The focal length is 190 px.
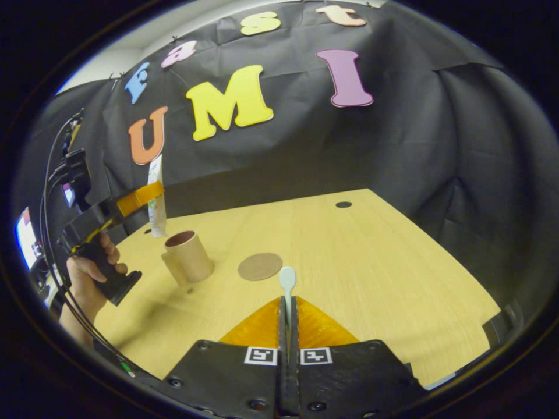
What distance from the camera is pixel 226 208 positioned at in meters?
0.80

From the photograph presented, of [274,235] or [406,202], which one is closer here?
[274,235]

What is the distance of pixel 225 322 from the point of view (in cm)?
22.6

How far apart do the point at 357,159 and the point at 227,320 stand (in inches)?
27.26

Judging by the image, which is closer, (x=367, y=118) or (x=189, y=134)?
(x=367, y=118)

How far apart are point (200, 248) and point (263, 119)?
56.9 cm

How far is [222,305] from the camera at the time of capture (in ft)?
0.87

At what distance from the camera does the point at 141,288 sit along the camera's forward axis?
1.038ft

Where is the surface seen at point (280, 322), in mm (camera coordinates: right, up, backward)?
(-1, -84, -102)

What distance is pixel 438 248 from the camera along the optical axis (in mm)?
262

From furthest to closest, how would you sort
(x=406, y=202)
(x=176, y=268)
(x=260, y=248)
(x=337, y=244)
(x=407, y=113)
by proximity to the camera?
(x=406, y=202) → (x=407, y=113) → (x=260, y=248) → (x=337, y=244) → (x=176, y=268)

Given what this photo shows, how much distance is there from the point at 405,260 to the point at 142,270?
25.20 inches

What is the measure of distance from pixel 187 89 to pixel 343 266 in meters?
1.01

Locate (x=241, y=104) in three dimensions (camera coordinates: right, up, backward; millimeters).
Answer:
(-159, 475, -624)

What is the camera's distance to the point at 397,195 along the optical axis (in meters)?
0.66

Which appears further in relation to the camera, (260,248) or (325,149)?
(325,149)

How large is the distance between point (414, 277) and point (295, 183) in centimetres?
57.8

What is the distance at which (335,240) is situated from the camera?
0.40 metres

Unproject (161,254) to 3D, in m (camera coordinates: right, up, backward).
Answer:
(-0.372, -0.153, -0.485)

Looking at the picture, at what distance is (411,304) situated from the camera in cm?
17.6

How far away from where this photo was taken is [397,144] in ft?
1.88

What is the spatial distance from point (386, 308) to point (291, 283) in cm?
16.3

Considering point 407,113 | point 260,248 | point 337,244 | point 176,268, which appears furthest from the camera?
point 407,113
